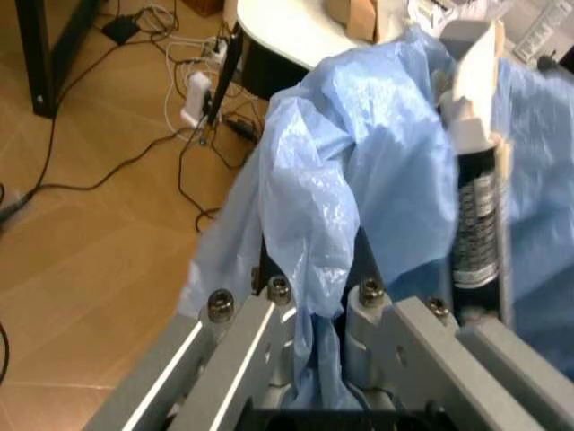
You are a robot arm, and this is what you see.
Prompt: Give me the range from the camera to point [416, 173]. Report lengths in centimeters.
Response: about 12.6 centimeters

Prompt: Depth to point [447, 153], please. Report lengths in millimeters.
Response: about 123 millimeters

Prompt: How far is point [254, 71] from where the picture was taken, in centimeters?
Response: about 27.2 centimeters

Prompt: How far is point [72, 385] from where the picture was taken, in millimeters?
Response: about 699 millimeters

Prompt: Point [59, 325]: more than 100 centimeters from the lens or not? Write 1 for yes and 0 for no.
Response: 0

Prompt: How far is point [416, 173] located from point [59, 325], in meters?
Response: about 0.919 meters

